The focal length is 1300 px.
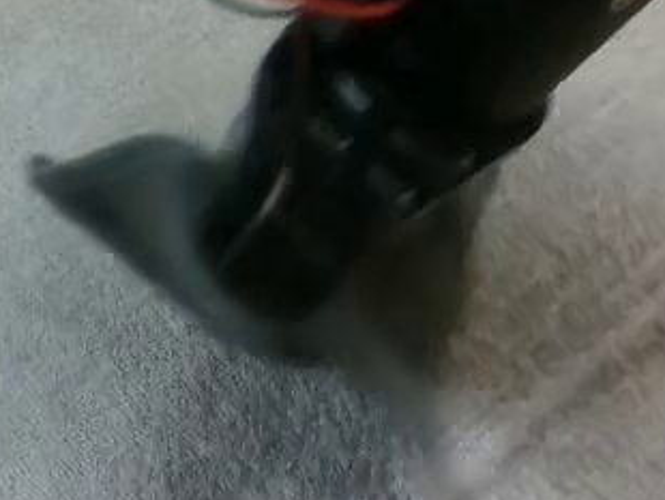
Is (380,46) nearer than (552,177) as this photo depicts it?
Yes

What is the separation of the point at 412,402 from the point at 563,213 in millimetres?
112

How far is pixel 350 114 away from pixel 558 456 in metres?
0.214

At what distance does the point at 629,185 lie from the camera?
0.569 meters

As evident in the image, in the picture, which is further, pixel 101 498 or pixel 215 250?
pixel 101 498

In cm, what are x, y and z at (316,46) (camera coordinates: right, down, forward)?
(-0.4, -5.2, 33.0)

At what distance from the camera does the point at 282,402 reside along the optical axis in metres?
0.509

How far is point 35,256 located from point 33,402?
0.069 meters

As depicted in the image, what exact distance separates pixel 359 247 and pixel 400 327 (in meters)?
0.170

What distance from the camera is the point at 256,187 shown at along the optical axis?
1.169 ft

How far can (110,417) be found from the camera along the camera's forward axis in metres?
0.504

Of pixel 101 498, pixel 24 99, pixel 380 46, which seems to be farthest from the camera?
pixel 24 99

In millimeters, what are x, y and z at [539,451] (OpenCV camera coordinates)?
(76, 74, 498)

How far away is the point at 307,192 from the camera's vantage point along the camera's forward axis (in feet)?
1.140

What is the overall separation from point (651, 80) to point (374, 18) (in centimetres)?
31.7

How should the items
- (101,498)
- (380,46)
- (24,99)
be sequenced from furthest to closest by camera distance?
(24,99)
(101,498)
(380,46)

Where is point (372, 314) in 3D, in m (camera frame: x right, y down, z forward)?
(0.016, 0.026, 0.531)

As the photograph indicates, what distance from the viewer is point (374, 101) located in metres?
0.327

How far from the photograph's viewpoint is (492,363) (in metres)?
0.518

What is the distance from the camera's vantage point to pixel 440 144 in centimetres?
33.1

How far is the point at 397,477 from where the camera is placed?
491 mm

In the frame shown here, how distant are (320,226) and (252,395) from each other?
170 mm

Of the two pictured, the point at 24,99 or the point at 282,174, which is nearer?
the point at 282,174
